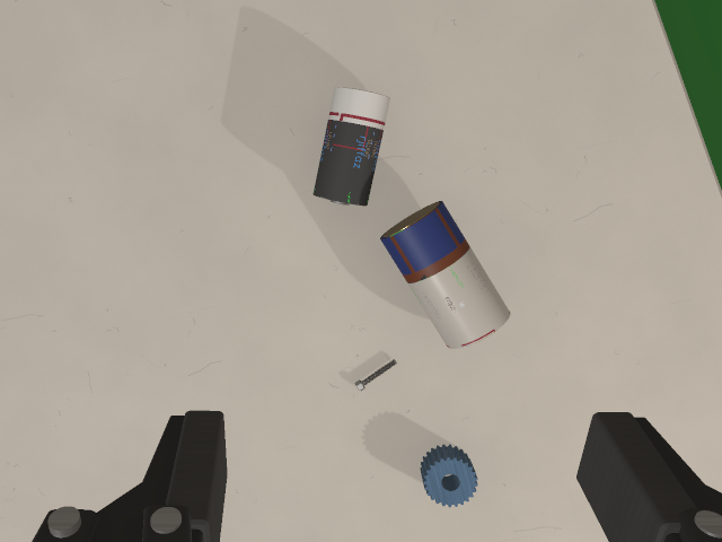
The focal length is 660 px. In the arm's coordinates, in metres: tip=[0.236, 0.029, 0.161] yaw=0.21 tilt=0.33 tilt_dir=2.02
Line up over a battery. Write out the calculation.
Battery: at (446, 276)
Where the gripper would land: (367, 267)
Error right in the picture ≈ 0.033 m
Error up in the picture ≈ 0.002 m
Picture right, in the arm's axes = (cos(yaw), sin(yaw)) = (cos(0.21), sin(0.21)) = (0.978, 0.208)
Picture up, in the arm's axes = (-sin(yaw), cos(yaw)) = (-0.208, 0.978)
Move = error right * picture right + error up * picture up = 0.033 * (0.978, 0.208) + 0.002 * (-0.208, 0.978) = (0.032, 0.009) m
New position = tip + move = (0.236, 0.029) + (0.032, 0.009) = (0.268, 0.038) m
Length of the move = sqrt(0.032^2 + 0.009^2) = 0.033 m
Lined up to begin with (within 0.02 m)? 0.033 >= 0.02, so no
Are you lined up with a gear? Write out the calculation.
Gear: at (451, 483)
Where the gripper would land: (367, 267)
Error right in the picture ≈ 0.044 m
Error up in the picture ≈ -0.107 m
Picture right, in the arm's axes = (cos(yaw), sin(yaw)) = (cos(0.21), sin(0.21)) = (0.978, 0.208)
Picture up, in the arm's axes = (-sin(yaw), cos(yaw)) = (-0.208, 0.978)
Move = error right * picture right + error up * picture up = 0.044 * (0.978, 0.208) + (-0.107) * (-0.208, 0.978) = (0.065, -0.095) m
New position = tip + move = (0.236, 0.029) + (0.065, -0.095) = (0.301, -0.066) m
Length of the move = sqrt(0.065^2 + (-0.095)^2) = 0.115 m
Lined up (within 0.02 m)? 0.115 >= 0.02, so no
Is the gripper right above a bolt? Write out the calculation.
Bolt: at (373, 375)
Where the gripper would land: (367, 267)
Error right in the picture ≈ 0.004 m
Error up in the picture ≈ -0.054 m
Picture right, in the arm's axes = (cos(yaw), sin(yaw)) = (cos(0.21), sin(0.21)) = (0.978, 0.208)
Picture up, in the arm's axes = (-sin(yaw), cos(yaw)) = (-0.208, 0.978)
Move = error right * picture right + error up * picture up = 0.004 * (0.978, 0.208) + (-0.054) * (-0.208, 0.978) = (0.015, -0.052) m
New position = tip + move = (0.236, 0.029) + (0.015, -0.052) = (0.251, -0.023) m
Length of the move = sqrt(0.015^2 + (-0.052)^2) = 0.054 m
Lined up (within 0.02 m)? 0.054 >= 0.02, so no
